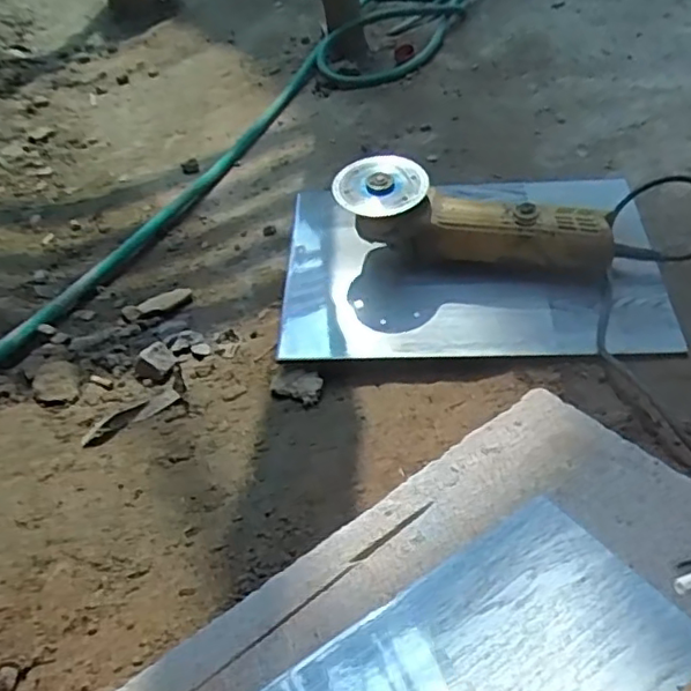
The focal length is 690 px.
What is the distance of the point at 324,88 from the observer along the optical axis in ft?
4.407

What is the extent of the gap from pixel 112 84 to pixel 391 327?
1144mm

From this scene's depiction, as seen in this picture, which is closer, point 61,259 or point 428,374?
point 428,374

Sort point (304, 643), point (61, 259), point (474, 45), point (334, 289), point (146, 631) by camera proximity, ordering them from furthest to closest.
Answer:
point (474, 45) > point (61, 259) > point (334, 289) > point (146, 631) > point (304, 643)

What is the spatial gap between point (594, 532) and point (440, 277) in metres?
0.351

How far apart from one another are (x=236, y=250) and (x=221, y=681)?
64.2 cm

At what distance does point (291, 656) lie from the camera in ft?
1.264

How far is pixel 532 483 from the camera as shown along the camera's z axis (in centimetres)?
47.0

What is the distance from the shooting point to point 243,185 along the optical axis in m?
1.075

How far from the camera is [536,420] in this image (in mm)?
514

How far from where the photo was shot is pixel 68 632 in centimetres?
49.2

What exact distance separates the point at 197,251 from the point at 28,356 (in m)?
0.272

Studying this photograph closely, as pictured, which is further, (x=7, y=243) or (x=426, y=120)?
(x=426, y=120)

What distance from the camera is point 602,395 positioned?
0.629 meters

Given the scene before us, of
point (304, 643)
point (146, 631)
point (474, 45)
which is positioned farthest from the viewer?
point (474, 45)

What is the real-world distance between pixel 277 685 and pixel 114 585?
21.5 cm

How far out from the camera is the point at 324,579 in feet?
1.384

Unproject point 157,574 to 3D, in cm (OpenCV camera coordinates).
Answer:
(-14.5, 17.7, 53.0)

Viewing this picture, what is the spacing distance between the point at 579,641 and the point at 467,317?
381mm

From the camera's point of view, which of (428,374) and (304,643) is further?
(428,374)

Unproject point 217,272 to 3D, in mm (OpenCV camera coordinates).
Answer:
(-166, -95, 890)

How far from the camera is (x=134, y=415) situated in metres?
0.687

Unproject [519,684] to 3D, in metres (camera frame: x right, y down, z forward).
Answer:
(0.090, 0.175, 0.355)
